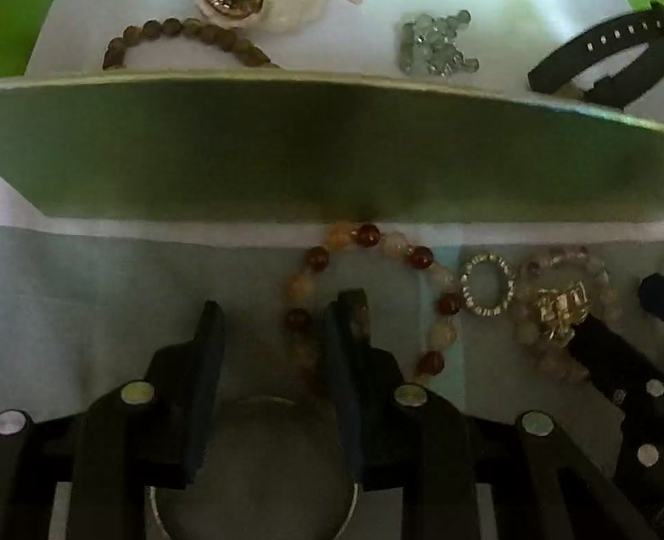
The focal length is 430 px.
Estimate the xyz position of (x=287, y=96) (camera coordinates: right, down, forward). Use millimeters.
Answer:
(-7, -29, 67)

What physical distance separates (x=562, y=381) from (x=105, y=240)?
16.6cm

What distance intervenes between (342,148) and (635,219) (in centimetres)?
15.5

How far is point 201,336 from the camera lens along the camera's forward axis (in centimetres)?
10.0

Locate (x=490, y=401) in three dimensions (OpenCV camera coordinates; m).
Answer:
(0.054, 0.045, 0.133)

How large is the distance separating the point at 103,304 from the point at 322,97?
9.1 centimetres

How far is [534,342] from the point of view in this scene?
0.139 m

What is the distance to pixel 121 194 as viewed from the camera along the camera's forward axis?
10.2cm

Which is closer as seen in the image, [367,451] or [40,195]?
[367,451]

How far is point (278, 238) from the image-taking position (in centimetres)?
13.1

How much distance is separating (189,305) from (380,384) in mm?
62

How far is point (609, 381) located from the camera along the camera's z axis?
116mm

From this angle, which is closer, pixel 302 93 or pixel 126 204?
pixel 302 93

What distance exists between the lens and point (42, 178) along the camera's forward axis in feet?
0.288

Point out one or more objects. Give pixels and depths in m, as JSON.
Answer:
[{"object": "green box", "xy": [340, 140], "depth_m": 0.084}]

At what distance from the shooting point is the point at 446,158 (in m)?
0.095

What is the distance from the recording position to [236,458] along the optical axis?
0.374 ft

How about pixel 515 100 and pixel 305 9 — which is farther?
pixel 305 9
